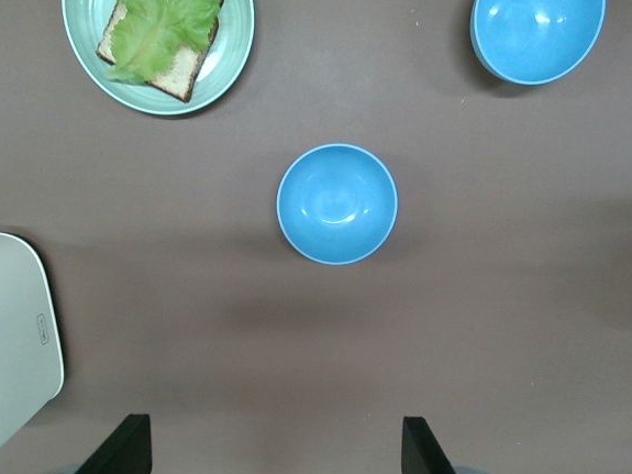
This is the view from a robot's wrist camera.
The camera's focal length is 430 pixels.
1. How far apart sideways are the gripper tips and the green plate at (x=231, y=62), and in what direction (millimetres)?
left: 73
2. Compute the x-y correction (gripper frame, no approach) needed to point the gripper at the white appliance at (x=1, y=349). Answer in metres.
left: 0.309; down: 0.051
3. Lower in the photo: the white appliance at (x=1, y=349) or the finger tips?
the finger tips
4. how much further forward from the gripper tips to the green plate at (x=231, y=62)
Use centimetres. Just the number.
33.2
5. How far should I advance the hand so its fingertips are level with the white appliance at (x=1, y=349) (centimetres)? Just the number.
27.4
